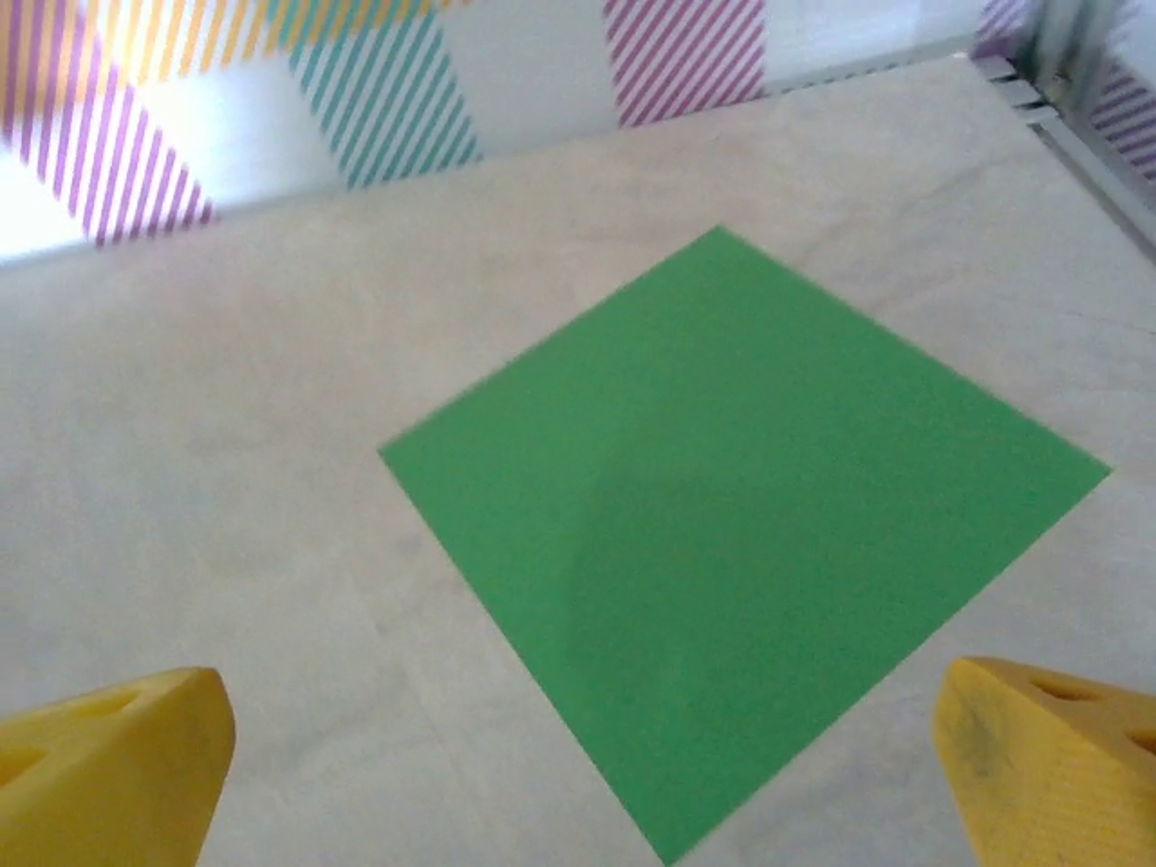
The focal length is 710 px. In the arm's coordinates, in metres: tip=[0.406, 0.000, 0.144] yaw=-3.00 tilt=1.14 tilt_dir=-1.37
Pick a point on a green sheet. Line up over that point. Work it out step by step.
Green sheet: pixel (716, 504)
Where the gripper would land: (645, 860)
Offset right in the picture ≈ 0.034 m
Offset up in the picture ≈ 0.112 m
Picture right, in the arm's axes = (cos(yaw), sin(yaw)) = (cos(-3.00), sin(-3.00)) = (-0.990, -0.141)
Picture up, in the arm's axes = (-sin(yaw), cos(yaw)) = (0.141, -0.990)
Move = offset right × picture right + offset up × picture up = 0.034 × (-0.990, -0.141) + 0.112 × (0.141, -0.990) = (-0.018, -0.116) m
Target = tip + move = (0.406, 0.000) + (-0.018, -0.116) = (0.388, -0.116) m
Distance to move = √((-0.018)² + (-0.116)²) = 0.117 m
Lined up before the move (within 0.02 m)? 0.117 ≥ 0.02, so no
